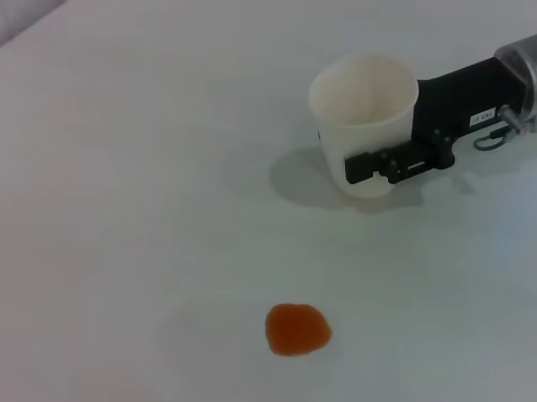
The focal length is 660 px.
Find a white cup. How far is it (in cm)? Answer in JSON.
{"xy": [362, 97], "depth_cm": 45.8}
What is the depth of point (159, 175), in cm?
47.8
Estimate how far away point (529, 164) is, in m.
0.563
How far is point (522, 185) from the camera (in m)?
0.539
